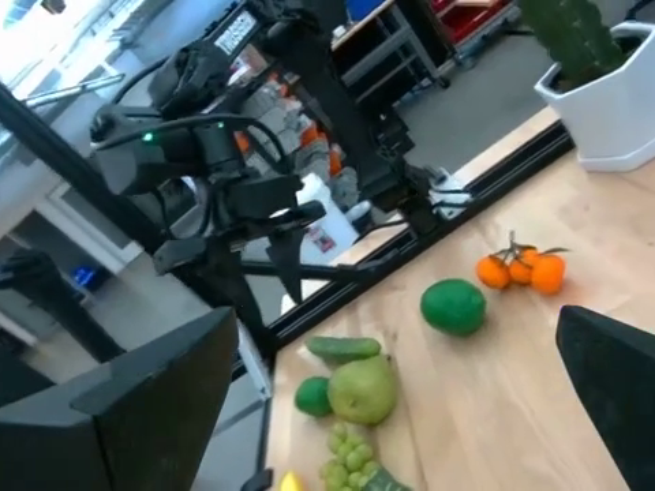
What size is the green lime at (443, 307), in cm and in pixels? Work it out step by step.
Physical size ≈ 7.6 cm
Edges: (420, 307), (485, 307)
Size in pixels = 485 - 420 = 65 px
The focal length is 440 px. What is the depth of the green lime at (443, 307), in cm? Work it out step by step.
Distance from the camera = focal length · physical size / size in pixels = 440 · 7.6 / 65 = 51.4 cm
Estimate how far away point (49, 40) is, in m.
3.87
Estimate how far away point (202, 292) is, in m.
0.74
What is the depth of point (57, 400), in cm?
6.2
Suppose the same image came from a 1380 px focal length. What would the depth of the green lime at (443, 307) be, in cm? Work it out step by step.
Distance from the camera = focal length · physical size / size in pixels = 1380 · 7.6 / 65 = 161.4 cm
